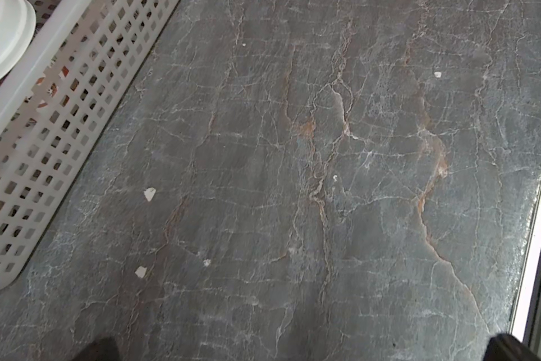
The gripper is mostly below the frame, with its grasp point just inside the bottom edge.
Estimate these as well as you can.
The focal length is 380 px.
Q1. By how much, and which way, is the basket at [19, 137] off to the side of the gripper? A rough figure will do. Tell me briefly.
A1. Looks like 6 inches left.

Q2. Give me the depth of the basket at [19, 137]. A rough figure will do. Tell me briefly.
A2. 8 inches, roughly.

